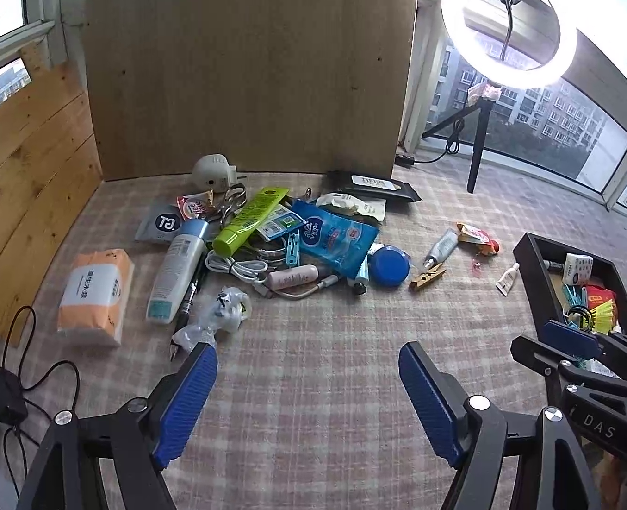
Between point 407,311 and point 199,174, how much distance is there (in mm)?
346

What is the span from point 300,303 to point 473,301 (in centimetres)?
22.6

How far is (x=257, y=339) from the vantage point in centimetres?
28.3

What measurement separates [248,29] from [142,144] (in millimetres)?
265

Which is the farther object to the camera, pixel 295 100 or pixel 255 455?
pixel 295 100

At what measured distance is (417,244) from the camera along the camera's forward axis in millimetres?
385

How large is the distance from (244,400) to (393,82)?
0.466 m

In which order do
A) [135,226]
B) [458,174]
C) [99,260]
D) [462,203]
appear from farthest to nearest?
[458,174]
[462,203]
[135,226]
[99,260]

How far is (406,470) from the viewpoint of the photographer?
0.663 feet

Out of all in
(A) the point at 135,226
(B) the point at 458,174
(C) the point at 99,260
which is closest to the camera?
(C) the point at 99,260

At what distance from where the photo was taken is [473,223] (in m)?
0.430

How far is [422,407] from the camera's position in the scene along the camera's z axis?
8.3 centimetres

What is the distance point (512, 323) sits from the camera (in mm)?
311

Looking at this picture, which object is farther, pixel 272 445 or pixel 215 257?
pixel 215 257

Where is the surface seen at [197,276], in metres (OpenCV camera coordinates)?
(-0.137, 0.024, 0.315)

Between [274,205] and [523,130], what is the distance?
0.665m

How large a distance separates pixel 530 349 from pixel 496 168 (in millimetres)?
609

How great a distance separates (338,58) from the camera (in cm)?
34.8

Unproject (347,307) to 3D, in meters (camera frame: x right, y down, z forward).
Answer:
(0.039, 0.059, 0.315)

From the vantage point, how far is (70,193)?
35.7 centimetres

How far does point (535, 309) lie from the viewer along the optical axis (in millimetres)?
316

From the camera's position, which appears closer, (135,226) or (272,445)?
(272,445)

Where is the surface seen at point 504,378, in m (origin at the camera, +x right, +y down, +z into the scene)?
(0.231, 0.145, 0.262)
